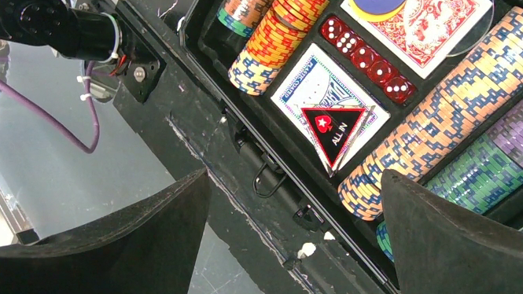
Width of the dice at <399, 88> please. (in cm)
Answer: For the dice at <399, 88>, the width is 2.0 centimeters.
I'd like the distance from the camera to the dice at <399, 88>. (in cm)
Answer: The distance from the camera to the dice at <399, 88> is 26.1 centimeters.
